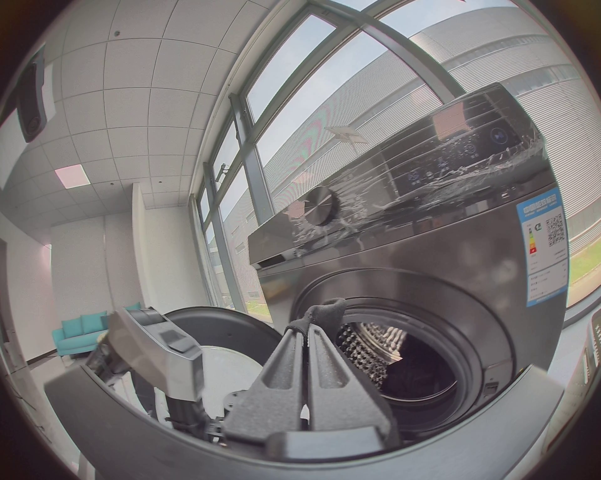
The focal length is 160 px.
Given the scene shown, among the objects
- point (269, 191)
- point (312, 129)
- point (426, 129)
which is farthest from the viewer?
point (269, 191)

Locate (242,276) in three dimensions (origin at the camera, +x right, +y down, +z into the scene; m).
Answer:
(-0.848, 0.537, 2.232)

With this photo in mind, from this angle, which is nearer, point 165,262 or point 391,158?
point 391,158

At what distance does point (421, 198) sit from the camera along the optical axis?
0.14m

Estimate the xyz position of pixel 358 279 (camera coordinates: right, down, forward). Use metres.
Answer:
(0.084, 0.059, 0.226)

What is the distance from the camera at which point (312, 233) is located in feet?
0.85

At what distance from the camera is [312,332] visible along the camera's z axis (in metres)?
0.08

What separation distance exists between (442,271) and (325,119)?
1.17 metres

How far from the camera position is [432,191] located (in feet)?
0.44

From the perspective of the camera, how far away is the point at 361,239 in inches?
8.12

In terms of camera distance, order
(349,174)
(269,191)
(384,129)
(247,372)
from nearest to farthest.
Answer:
(349,174) → (247,372) → (384,129) → (269,191)

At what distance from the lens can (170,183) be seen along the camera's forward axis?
266.0cm

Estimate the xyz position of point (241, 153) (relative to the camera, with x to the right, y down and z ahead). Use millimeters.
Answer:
(-606, -880, 1491)

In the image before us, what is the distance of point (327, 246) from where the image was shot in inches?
9.74

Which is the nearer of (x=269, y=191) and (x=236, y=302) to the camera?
(x=269, y=191)

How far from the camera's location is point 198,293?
10.238 ft

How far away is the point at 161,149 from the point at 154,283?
103.27 inches

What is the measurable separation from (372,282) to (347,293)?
51 mm

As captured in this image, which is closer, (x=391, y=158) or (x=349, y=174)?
(x=391, y=158)

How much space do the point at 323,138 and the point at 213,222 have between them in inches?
90.84

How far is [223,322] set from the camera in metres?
0.31

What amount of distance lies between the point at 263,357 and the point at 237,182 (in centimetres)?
208.0

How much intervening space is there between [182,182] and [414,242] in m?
3.92
